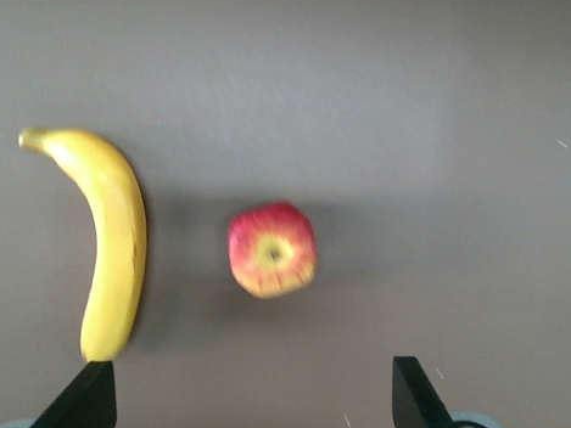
**So how far away from us is pixel <427, 26> in this picture?
A. 17.3 centimetres
B. 8.1 centimetres
C. 37.0 centimetres
D. 3.8 centimetres**
C.

**Can you tell how far pixel <498, 234> is from the camera?
A. 39.9 centimetres
B. 28.2 centimetres**
A.

**How far are pixel <448, 71> and pixel <162, 85> from each other?
A. 73.8 centimetres
B. 50.1 centimetres
C. 23.0 centimetres
D. 34.0 centimetres**
C.

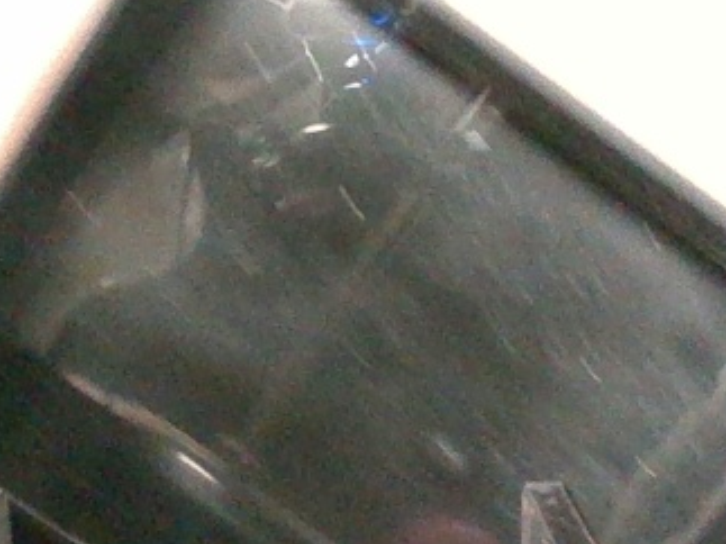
**So how far away from us is pixel <594, 374> in this picture?
A. 15.6 centimetres
B. 30.4 centimetres**
B.

**Can you tell how far pixel <488, 360> is from the camera?
A. 92.8 centimetres
B. 53.1 centimetres
C. 30.3 centimetres**
C.

**How far are pixel <212, 493> and pixel <5, 300> from each other?
A. 39.7 centimetres
B. 78.6 centimetres
C. 20.0 centimetres
D. 10.1 centimetres**
D.

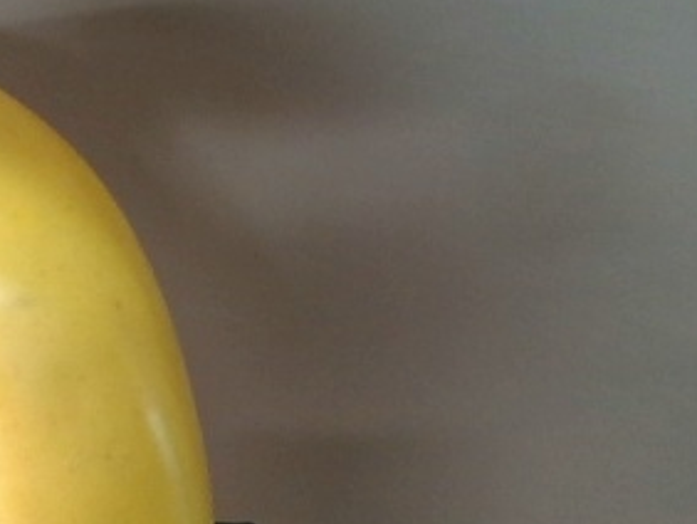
**So how far away from us is pixel <329, 475> in this picture?
A. 18.6 centimetres
B. 9.9 centimetres**
A.

**Can you tell how far pixel <379, 149> is from the camera?
A. 16.6 centimetres
B. 30.8 centimetres**
A.

**How far are pixel <359, 85> and pixel <530, 196> from each other?
A. 6.0 centimetres
B. 3.6 centimetres**
B.

